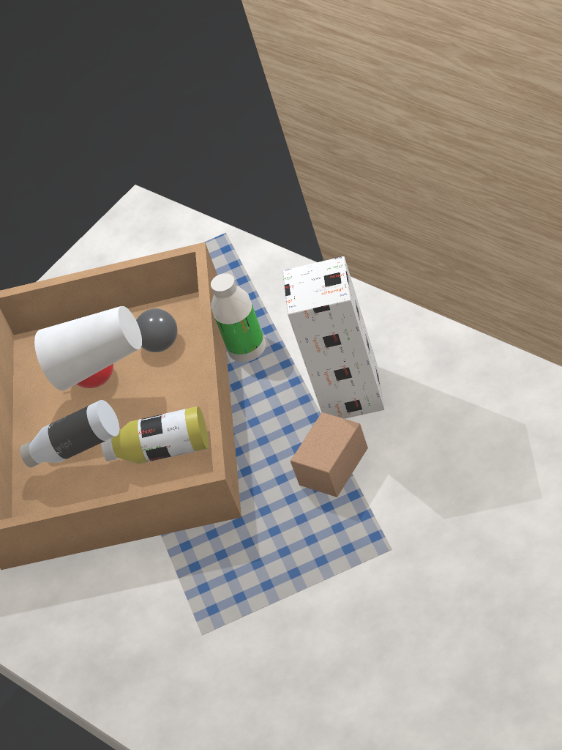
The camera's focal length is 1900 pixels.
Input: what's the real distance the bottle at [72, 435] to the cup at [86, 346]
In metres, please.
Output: about 0.11 meters
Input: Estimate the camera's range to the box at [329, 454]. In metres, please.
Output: about 2.23 meters
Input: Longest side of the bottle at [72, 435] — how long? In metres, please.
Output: about 0.13 meters
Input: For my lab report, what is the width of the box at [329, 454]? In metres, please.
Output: about 0.07 meters
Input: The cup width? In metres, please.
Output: about 0.07 meters
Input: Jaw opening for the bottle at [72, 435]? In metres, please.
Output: about 0.05 meters
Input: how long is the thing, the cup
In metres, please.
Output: about 0.13 meters
